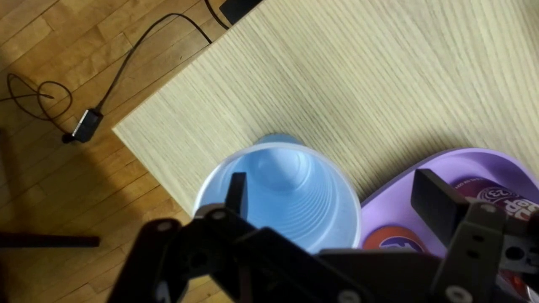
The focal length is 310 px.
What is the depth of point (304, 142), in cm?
27.8
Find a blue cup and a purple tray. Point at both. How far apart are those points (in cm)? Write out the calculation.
Blue cup: at (302, 197), depth ≈ 26.5 cm
Purple tray: at (461, 163), depth ≈ 27.4 cm
Difference across the image ≈ 14.5 cm
Depth difference = 27.4 − 26.5 = 0.9 cm
Straight-line distance = √(difference across the image² + depth difference²) = √(14.5² + 0.9²) = 14.5 cm
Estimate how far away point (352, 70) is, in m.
0.261
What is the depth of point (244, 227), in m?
0.104
